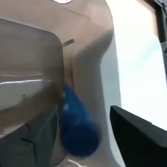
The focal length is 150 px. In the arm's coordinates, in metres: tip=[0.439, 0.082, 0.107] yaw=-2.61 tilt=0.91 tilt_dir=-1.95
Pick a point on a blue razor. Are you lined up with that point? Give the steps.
Blue razor: at (76, 125)
Where the gripper would land, going straight down: (23, 110)
Offset right in the picture ≈ 0.001 m
Offset up in the picture ≈ -0.011 m
Picture right, in the arm's axes = (cos(yaw), sin(yaw)) = (cos(-2.61), sin(-2.61)) = (-0.862, -0.507)
Picture up, in the arm's axes = (-sin(yaw), cos(yaw)) = (0.507, -0.862)
Move = offset right × picture right + offset up × picture up = 0.001 × (-0.862, -0.507) + (-0.011) × (0.507, -0.862) = (-0.006, 0.009) m
Target = tip + move = (0.439, 0.082) + (-0.006, 0.009) = (0.433, 0.091) m
Length of the move = √((-0.006)² + 0.009²) = 0.011 m
Lined up (within 0.02 m)? 0.011 < 0.02, so yes
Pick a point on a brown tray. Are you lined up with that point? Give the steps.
Brown tray: at (9, 88)
Where the gripper would land, going straight down: (23, 110)
Offset right in the picture ≈ -0.018 m
Offset up in the picture ≈ 0.023 m
Picture right, in the arm's axes = (cos(yaw), sin(yaw)) = (cos(-2.61), sin(-2.61)) = (-0.862, -0.507)
Picture up, in the arm's axes = (-sin(yaw), cos(yaw)) = (0.507, -0.862)
Move = offset right × picture right + offset up × picture up = -0.018 × (-0.862, -0.507) + 0.023 × (0.507, -0.862) = (0.027, -0.011) m
Target = tip + move = (0.439, 0.082) + (0.027, -0.011) = (0.466, 0.071) m
Length of the move = √(0.027² + (-0.011)²) = 0.029 m
Lined up (within 0.02 m)? 0.029 ≥ 0.02, so no
